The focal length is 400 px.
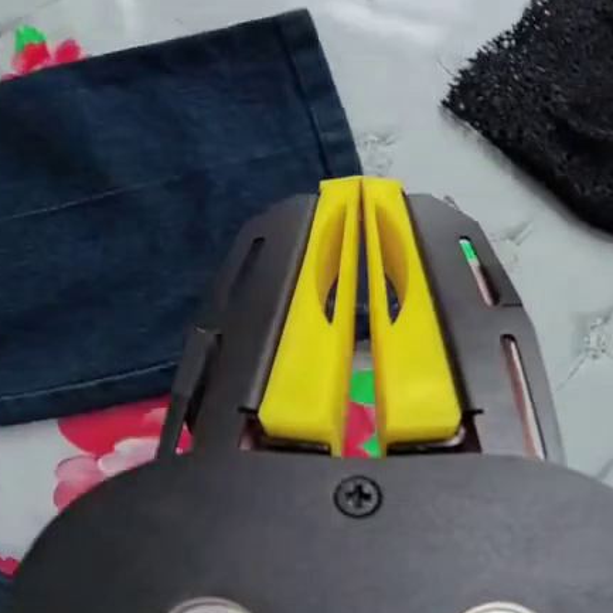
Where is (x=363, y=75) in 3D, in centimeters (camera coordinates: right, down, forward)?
(3.7, -15.3, 23.2)

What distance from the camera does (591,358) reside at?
0.886ft

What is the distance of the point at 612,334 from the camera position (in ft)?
0.894

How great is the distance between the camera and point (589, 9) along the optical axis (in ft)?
0.822

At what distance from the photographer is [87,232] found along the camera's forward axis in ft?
0.694

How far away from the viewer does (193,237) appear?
0.730ft

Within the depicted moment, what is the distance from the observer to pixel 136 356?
220 mm

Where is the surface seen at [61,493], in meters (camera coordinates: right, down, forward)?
(-0.157, 0.132, 0.229)

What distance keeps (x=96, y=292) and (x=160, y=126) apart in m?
0.104

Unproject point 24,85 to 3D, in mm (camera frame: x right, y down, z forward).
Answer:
(-186, -124, 191)

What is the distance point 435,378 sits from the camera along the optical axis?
2.75 inches

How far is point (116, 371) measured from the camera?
0.219 m

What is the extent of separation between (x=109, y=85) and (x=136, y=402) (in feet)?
0.632

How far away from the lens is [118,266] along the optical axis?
0.216 meters

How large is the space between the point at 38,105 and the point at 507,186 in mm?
324

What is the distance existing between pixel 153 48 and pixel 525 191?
0.280m

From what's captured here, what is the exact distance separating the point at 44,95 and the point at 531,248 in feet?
1.142

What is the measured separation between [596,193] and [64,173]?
37.5 centimetres
